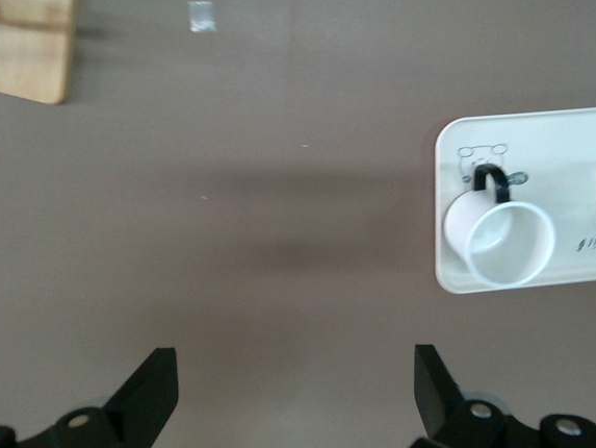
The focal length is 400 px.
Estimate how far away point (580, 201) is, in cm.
49.8
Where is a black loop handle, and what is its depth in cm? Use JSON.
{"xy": [483, 169], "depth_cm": 45.7}
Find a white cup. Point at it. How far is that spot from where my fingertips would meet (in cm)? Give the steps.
Where the fingertips would meet: at (298, 354), depth ≈ 16.4 cm
White cup: at (503, 239), depth ≈ 50.6 cm
Ahead = object depth − fingertip depth = 50.6 − 16.4 = 34.2 cm
Right of the fingertips ≈ 23.7 cm
Down from the fingertips ≈ -1.6 cm
Total distance = √(ahead² + right² + down²) = √(34.2² + 23.7² + (-1.6)²) = 41.6 cm
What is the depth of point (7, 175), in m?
0.45
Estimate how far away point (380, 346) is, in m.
0.53
